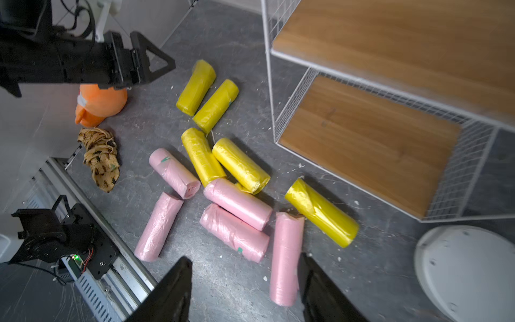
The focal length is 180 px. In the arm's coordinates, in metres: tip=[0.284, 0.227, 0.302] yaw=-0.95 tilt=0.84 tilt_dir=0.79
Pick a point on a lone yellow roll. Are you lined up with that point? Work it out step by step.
Lone yellow roll: pixel (321, 213)
Going straight down, the gripper lands at: (275, 242)
Offset right in the image ≈ 0.085 m
Offset up in the image ≈ 0.045 m
Image right, in the arm's axes = (cos(yaw), sin(yaw)) = (cos(-0.95), sin(-0.95)) = (0.582, -0.813)
Image up, in the arm's axes = (-sin(yaw), cos(yaw)) = (0.813, 0.582)
Move = offset right * image right + offset up * image up = 0.085 * (0.582, -0.813) + 0.045 * (0.813, 0.582) = (0.086, -0.043) m
New position = tip + move = (0.284, 0.227) + (0.086, -0.043) = (0.370, 0.184) m
Distance to move = sqrt(0.086^2 + (-0.043)^2) = 0.096 m
Lined up (within 0.02 m)? 0.096 >= 0.02, so no
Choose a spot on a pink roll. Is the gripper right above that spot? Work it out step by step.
Pink roll: pixel (286, 256)
Going straight down, the gripper lands at: (275, 242)
Offset right in the image ≈ 0.020 m
Offset up in the image ≈ -0.020 m
Image right, in the arm's axes = (cos(yaw), sin(yaw)) = (cos(-0.95), sin(-0.95)) = (0.582, -0.813)
Image up, in the arm's axes = (-sin(yaw), cos(yaw)) = (0.813, 0.582)
Move = offset right * image right + offset up * image up = 0.020 * (0.582, -0.813) + (-0.020) * (0.813, 0.582) = (-0.005, -0.028) m
New position = tip + move = (0.284, 0.227) + (-0.005, -0.028) = (0.279, 0.199) m
Distance to move = sqrt((-0.005)^2 + (-0.028)^2) = 0.028 m
Lined up (within 0.02 m)? 0.028 >= 0.02, so no
